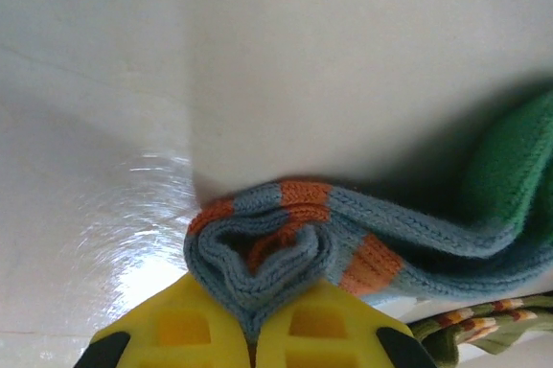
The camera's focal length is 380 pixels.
[INFO] the grey sock located at (419, 240) left-right relation to gripper: right
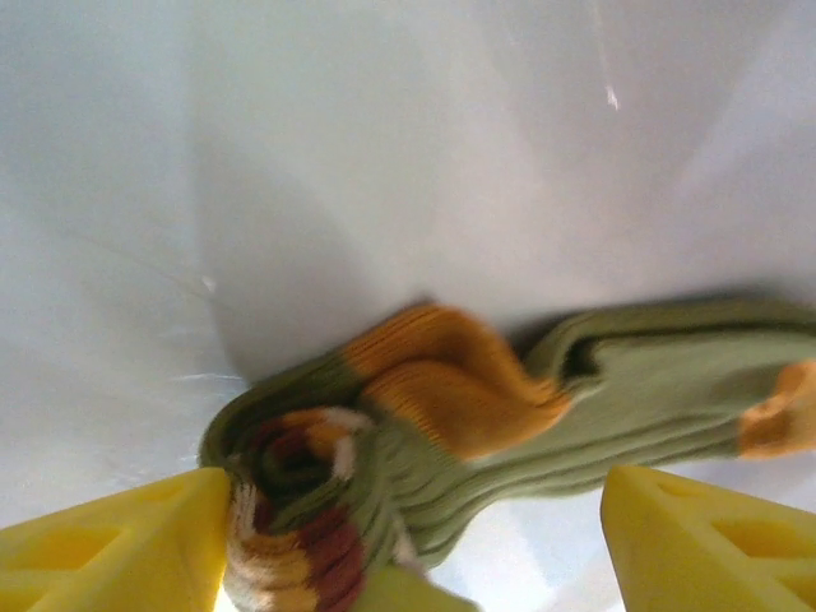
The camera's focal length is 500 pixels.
[INFO] the olive-green sock located at (638, 383) left-right relation to gripper: right
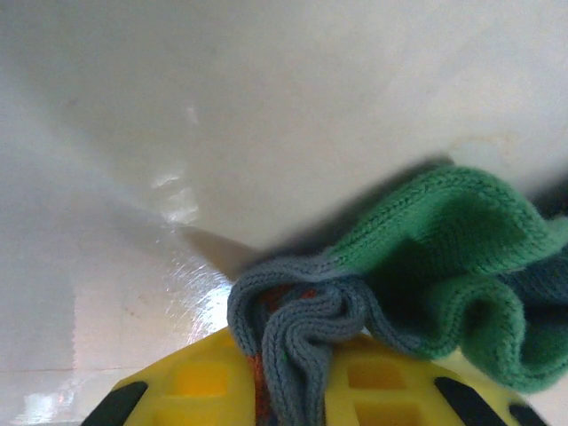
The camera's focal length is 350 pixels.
[INFO] the sock located at (373, 294) left-right relation to gripper: right
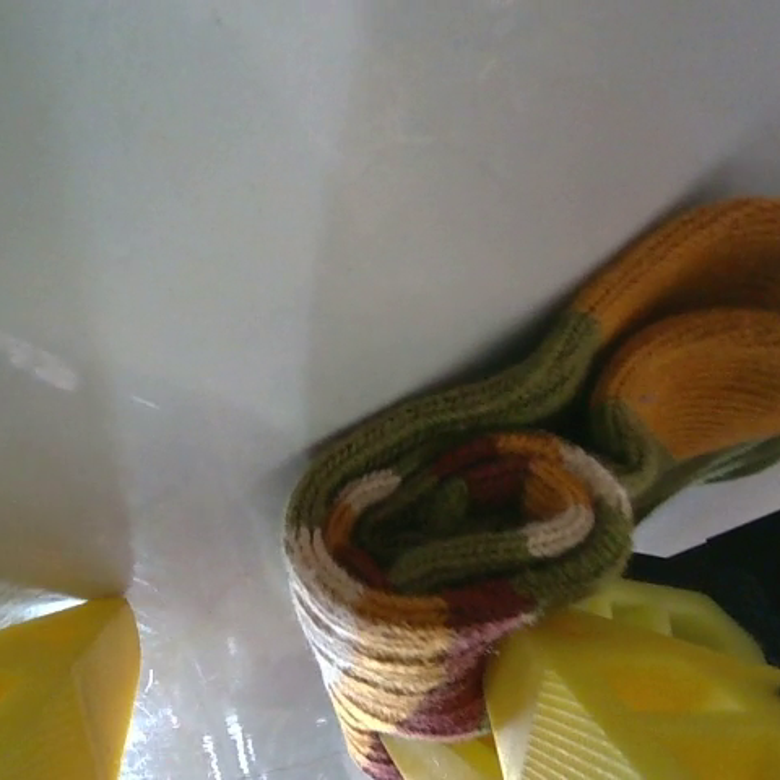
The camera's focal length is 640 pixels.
[INFO] the roll located at (459, 554) left-right relation to gripper: right
